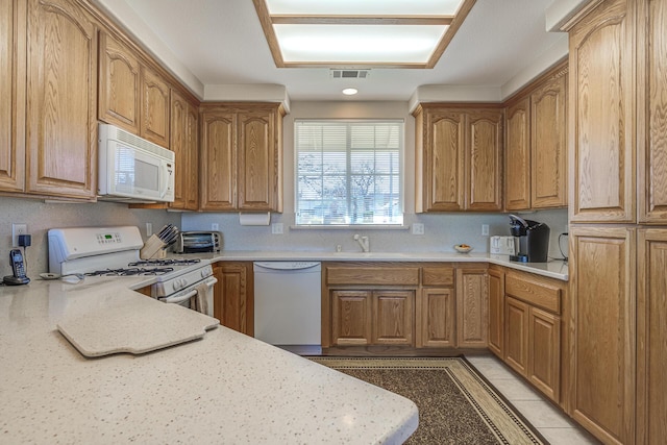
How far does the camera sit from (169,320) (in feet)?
3.16

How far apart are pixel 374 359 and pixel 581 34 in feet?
8.66

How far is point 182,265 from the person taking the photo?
2.35 meters

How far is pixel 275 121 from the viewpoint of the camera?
10.5 feet

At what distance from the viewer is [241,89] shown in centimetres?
317

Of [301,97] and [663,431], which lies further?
[301,97]

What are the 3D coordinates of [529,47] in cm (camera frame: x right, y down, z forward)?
(141, -126, 244)

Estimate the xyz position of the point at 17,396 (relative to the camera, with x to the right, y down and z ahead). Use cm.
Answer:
(-51, 28, 55)

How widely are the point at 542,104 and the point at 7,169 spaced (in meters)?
3.24

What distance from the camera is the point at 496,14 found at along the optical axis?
2.04 meters

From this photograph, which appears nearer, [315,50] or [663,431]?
[663,431]

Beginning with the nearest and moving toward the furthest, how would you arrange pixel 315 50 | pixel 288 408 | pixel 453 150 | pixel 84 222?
pixel 288 408, pixel 84 222, pixel 315 50, pixel 453 150

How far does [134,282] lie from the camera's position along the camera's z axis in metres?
1.69

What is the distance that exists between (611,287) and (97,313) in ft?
6.99

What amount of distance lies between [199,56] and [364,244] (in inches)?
85.1

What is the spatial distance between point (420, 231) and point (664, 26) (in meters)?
2.36

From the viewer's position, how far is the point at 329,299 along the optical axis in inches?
117

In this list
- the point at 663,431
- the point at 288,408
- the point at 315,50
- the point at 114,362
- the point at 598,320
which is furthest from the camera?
the point at 315,50

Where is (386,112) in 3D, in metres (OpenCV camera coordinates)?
(0.55, -1.15, 3.54)

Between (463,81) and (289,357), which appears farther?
(463,81)

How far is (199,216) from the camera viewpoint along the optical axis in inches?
138

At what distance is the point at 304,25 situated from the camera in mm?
2273

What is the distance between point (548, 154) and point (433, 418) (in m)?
2.02
